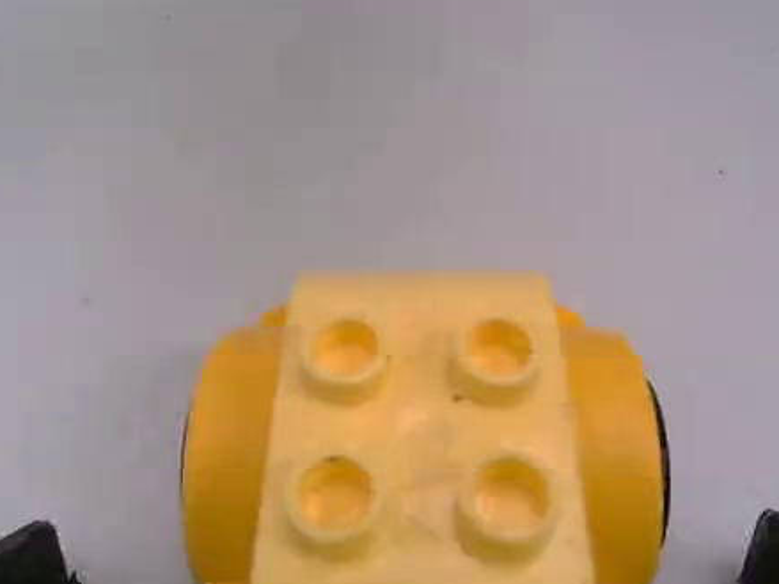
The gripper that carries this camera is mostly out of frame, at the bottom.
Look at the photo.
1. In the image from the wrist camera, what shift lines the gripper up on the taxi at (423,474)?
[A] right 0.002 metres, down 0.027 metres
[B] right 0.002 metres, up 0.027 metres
[B]
